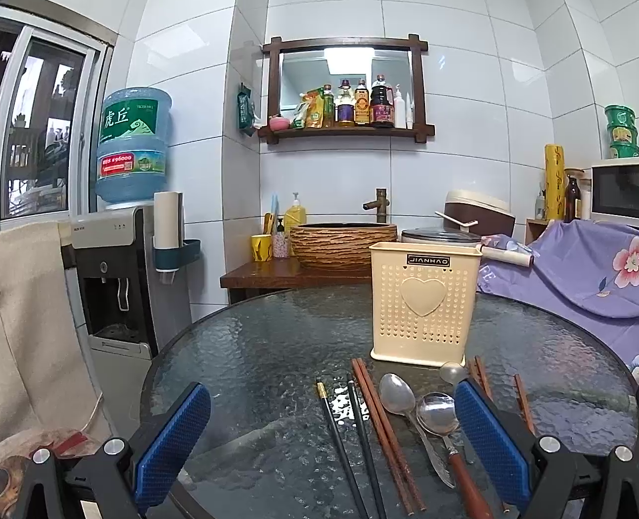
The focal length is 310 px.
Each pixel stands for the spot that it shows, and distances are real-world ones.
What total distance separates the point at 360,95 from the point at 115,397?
1.571 meters

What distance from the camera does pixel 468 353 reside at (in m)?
0.404

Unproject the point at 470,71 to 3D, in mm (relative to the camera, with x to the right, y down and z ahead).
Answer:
(722, -960, 1167)

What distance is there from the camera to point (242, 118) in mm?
1059

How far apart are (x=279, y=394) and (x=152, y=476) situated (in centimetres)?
28.6

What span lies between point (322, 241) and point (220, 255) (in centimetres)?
36.9

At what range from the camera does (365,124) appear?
47.72 inches

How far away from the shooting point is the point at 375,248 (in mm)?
380

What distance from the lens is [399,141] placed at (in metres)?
1.284

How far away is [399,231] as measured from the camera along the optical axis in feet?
4.418

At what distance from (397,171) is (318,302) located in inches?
34.40

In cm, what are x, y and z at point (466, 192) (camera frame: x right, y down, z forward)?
(58.1, -28.2, 110.1)

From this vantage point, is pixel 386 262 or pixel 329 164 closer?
pixel 386 262

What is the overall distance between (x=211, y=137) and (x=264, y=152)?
0.417m

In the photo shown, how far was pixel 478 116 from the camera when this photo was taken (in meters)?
1.207

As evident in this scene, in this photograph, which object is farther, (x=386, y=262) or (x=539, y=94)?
(x=539, y=94)

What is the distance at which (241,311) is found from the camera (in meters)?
0.632

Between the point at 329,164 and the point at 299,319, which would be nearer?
the point at 299,319

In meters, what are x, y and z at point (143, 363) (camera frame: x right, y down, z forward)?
(-0.572, 0.317, 0.821)

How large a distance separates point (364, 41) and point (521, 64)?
84.8 cm

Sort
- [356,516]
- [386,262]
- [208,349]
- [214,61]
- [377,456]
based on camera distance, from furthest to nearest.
[214,61] → [208,349] → [386,262] → [377,456] → [356,516]

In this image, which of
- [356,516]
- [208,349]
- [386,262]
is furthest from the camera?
[208,349]

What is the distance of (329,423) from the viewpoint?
272 mm
